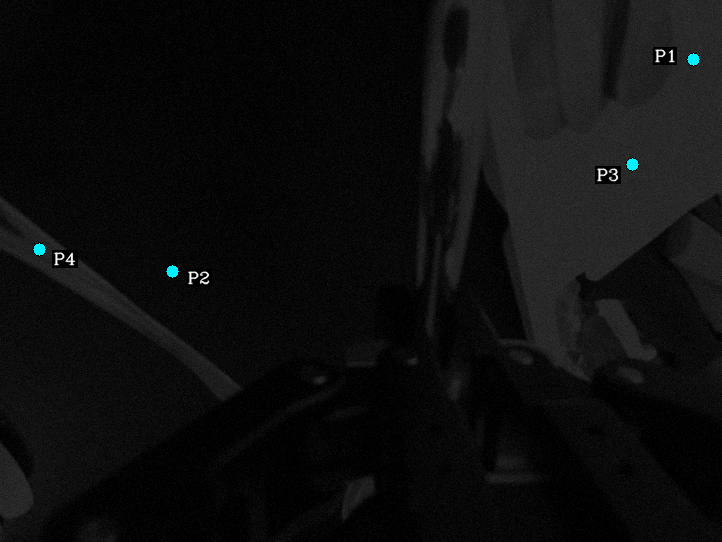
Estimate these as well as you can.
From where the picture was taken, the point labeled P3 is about 23.3 centimetres away.
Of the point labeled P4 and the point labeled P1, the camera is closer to the point labeled P4.
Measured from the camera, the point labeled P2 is 20.0 centimetres away.
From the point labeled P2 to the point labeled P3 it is 15.8 centimetres.
